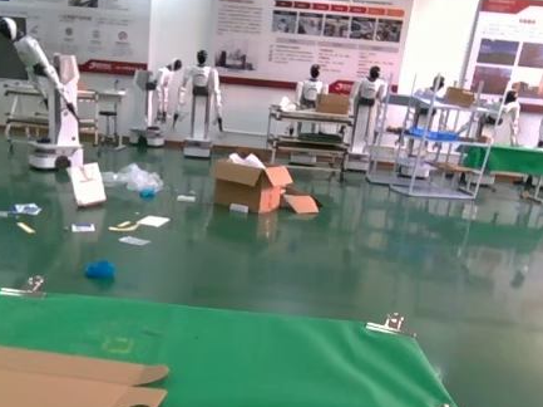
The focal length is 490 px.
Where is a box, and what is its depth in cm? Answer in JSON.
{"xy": [255, 187], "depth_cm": 431.9}
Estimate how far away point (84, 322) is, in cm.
73.0
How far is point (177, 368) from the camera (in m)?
0.634
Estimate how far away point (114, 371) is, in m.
0.612
